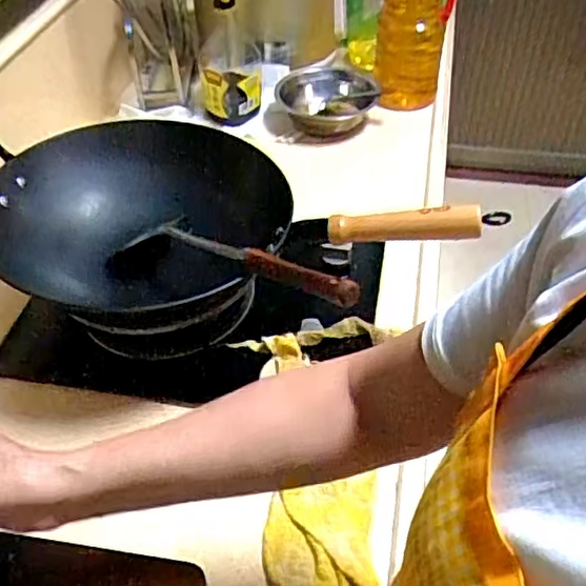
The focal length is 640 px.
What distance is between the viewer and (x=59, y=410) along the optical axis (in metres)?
0.722

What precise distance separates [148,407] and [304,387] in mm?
333

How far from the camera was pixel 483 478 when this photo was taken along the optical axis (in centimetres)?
24.0

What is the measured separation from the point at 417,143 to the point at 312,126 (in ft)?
0.783

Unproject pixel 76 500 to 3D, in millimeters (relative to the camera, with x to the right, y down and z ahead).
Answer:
(-142, 136, 410)

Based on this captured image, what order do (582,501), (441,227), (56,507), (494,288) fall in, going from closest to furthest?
(582,501) → (494,288) → (56,507) → (441,227)

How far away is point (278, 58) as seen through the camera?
1.257 m

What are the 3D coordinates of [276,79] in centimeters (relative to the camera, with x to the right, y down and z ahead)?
(-3.1, -39.6, 119.2)

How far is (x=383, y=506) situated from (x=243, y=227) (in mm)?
382

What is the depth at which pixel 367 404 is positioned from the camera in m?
0.402

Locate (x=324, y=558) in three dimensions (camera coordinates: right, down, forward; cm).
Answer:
(2.9, 24.1, 57.4)

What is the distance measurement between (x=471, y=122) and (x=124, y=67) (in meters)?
1.249

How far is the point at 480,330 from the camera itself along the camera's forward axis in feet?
1.080

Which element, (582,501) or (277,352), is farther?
(277,352)

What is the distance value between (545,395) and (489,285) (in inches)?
3.85

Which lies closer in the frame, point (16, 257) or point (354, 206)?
point (16, 257)

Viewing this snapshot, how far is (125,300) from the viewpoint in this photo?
73.8 cm

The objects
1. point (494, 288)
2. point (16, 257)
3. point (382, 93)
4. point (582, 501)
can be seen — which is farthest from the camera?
point (382, 93)

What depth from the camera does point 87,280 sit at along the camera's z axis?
0.714 metres

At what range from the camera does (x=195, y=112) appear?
118.4cm

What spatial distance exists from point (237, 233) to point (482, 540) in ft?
2.034

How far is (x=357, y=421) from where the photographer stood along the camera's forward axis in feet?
1.334
